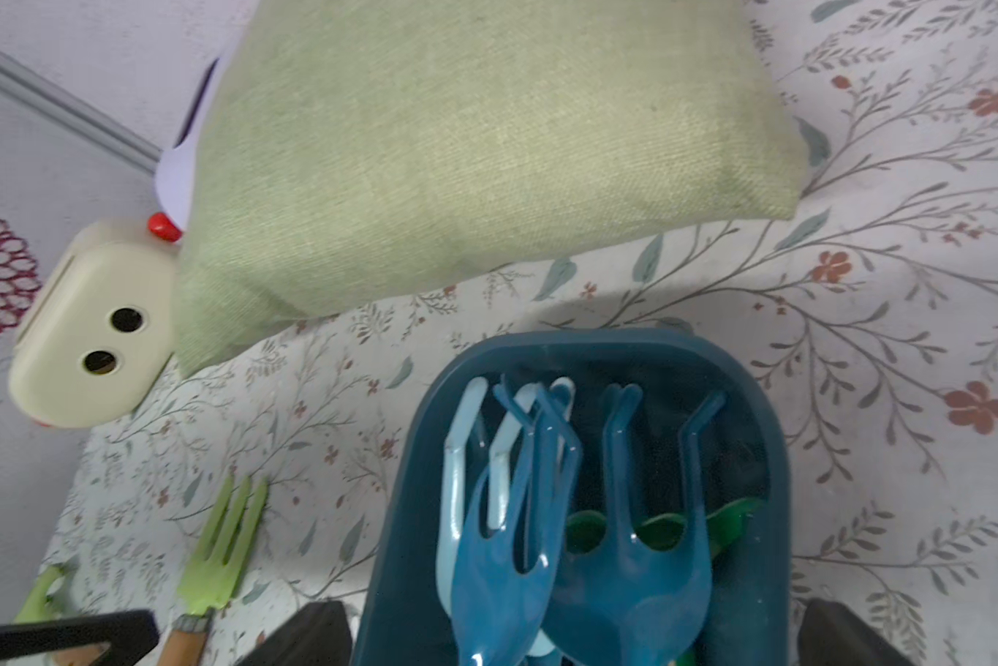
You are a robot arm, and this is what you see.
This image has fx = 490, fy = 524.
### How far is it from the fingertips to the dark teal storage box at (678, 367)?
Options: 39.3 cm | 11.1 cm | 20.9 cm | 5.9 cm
11.1 cm

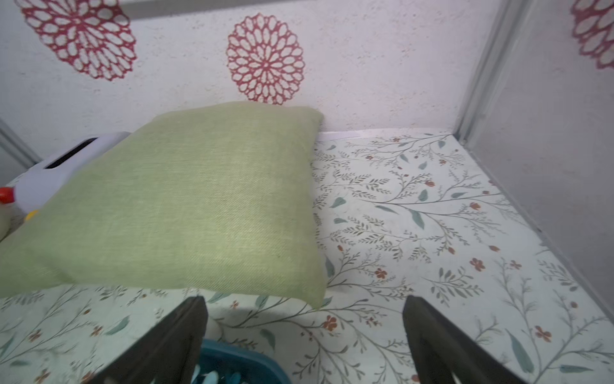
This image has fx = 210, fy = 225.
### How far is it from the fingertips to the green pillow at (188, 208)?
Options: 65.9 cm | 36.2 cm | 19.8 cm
19.8 cm

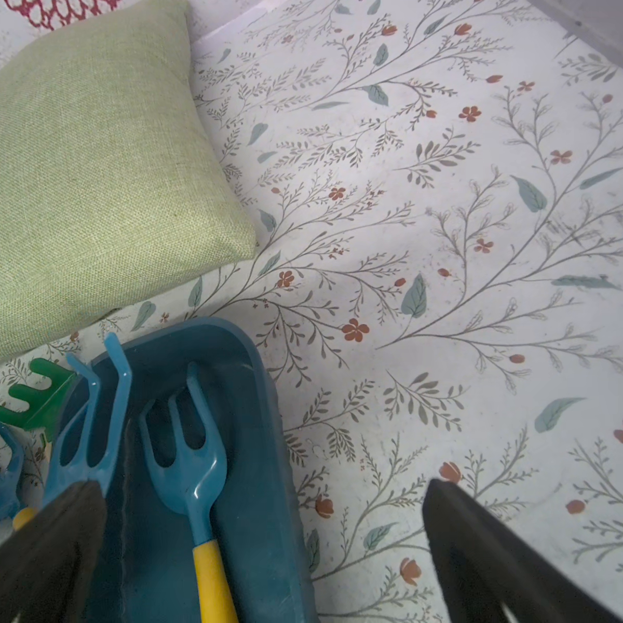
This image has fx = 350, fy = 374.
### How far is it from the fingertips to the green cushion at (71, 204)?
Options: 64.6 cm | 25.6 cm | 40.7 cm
25.6 cm

